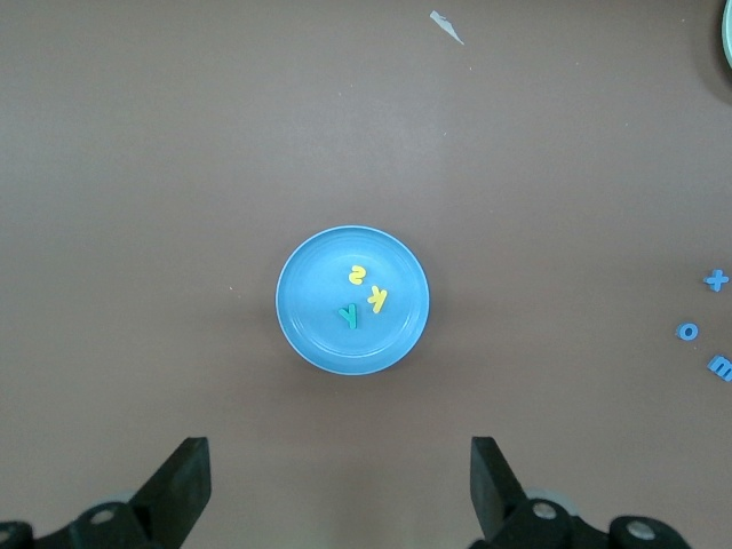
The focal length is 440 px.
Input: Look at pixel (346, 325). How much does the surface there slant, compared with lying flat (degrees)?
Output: 5 deg
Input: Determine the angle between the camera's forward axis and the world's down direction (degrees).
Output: 8 deg
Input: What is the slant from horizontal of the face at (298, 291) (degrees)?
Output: 19 deg
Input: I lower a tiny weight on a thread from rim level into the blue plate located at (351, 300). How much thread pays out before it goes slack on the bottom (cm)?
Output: 1.9 centimeters
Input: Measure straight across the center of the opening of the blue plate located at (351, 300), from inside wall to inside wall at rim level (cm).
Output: 18.5 centimeters
